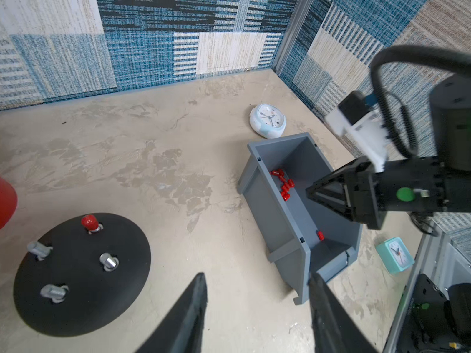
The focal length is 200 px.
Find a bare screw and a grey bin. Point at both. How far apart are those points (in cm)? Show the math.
Bare screw: pixel (110, 261), depth ≈ 19.1 cm
Grey bin: pixel (290, 221), depth ≈ 29.1 cm
Difference across the image ≈ 19.0 cm
Depth difference = 29.1 − 19.1 = 10.0 cm
Total distance = √(difference across the image² + depth difference²) = √(19.0² + 10.0²) = 21.5 cm
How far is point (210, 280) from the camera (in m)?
0.316
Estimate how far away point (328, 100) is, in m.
0.703
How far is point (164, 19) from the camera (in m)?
0.435
